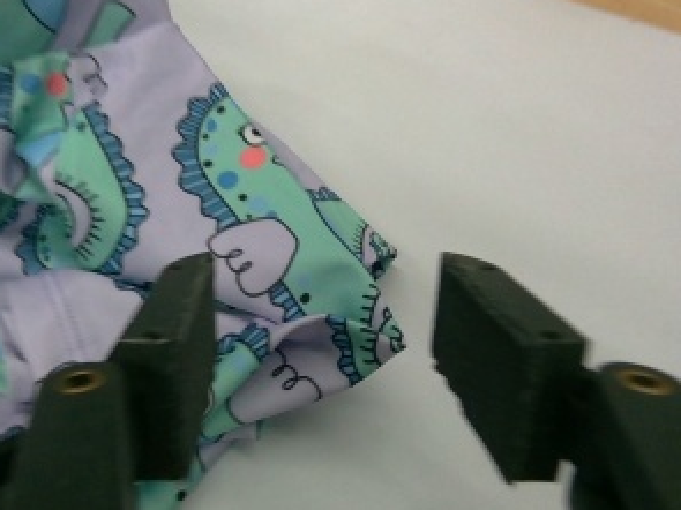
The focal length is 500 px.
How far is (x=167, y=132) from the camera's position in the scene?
0.513ft

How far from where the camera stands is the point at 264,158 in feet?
0.509

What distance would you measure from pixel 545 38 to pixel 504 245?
0.488 ft

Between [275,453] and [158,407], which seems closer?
[158,407]

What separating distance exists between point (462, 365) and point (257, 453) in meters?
0.081

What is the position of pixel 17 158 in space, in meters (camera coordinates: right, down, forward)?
(-0.107, -0.032, 0.154)

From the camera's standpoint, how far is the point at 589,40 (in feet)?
0.939

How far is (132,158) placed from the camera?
15.2cm

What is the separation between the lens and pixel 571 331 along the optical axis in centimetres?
7.7

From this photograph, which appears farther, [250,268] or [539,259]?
[539,259]

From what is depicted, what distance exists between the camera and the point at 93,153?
0.151 meters

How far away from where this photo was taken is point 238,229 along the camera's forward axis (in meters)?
0.144

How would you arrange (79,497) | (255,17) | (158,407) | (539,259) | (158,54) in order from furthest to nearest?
(255,17) > (539,259) > (158,54) > (158,407) > (79,497)

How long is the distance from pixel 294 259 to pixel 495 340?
6.9cm

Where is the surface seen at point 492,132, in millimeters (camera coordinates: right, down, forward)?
(68, -55, 236)

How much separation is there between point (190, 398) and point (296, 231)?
0.246 ft

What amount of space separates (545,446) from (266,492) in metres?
0.091

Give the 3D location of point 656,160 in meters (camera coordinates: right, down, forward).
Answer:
(0.136, -0.041, 0.235)

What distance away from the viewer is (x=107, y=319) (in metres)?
0.133

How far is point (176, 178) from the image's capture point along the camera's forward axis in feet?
0.496

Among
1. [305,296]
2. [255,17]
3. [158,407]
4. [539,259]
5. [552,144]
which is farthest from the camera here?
[255,17]

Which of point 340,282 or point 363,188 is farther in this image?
point 363,188

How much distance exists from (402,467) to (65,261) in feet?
0.434
